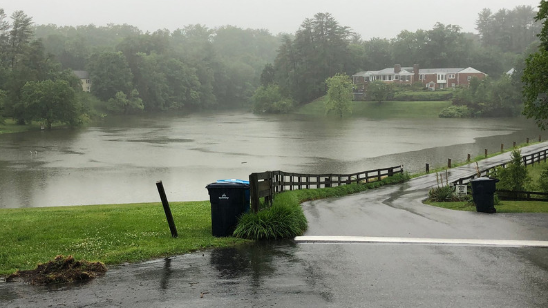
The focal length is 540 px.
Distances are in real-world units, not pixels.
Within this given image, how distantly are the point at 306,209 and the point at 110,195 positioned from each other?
56.7 feet

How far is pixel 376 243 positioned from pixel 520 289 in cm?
366

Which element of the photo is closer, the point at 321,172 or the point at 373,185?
the point at 373,185

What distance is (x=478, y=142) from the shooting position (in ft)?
212

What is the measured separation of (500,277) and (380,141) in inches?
2337

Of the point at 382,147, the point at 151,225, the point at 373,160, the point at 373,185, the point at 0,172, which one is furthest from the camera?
the point at 382,147

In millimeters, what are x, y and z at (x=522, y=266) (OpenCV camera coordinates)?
(4228, 1916, 9430)

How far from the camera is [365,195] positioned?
24.8 m

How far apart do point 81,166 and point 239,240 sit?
121 feet

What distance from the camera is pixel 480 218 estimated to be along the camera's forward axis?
1560 cm

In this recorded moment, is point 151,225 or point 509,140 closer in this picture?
point 151,225

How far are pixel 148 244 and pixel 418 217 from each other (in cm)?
856

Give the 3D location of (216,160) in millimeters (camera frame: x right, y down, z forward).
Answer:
(-5195, 594, 48664)

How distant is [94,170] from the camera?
4213 cm

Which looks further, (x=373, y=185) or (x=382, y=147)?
(x=382, y=147)

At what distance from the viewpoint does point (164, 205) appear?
11.5m

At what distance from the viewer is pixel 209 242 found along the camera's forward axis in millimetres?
11013

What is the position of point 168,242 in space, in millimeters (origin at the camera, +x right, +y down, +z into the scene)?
(-2187, 1837, 11092)

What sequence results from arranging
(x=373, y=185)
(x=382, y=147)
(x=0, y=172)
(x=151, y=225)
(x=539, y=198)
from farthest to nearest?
(x=382, y=147) > (x=0, y=172) > (x=373, y=185) > (x=539, y=198) > (x=151, y=225)

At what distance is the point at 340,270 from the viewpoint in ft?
29.7

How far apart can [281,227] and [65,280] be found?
4.99 meters

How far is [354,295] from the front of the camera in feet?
25.1

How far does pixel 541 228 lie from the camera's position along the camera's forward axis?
13499 millimetres
